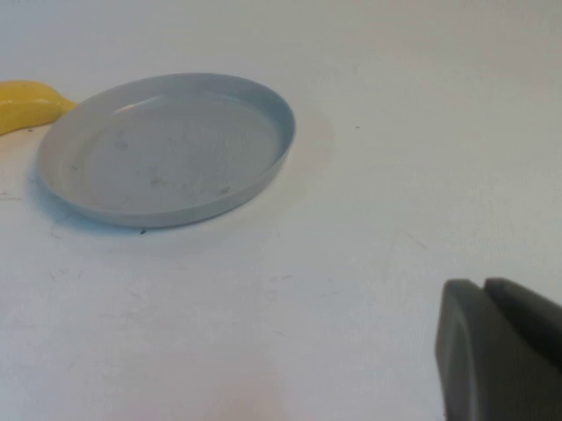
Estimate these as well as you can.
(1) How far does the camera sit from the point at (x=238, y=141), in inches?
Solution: That's 16.7 in.
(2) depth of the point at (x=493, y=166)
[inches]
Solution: 15.5 in or so.
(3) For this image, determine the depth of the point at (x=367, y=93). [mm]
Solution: Estimated at 487 mm.
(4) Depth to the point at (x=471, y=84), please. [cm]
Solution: 49.0 cm.
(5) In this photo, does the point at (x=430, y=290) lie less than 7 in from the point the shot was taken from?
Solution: No
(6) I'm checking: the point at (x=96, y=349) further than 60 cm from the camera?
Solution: No
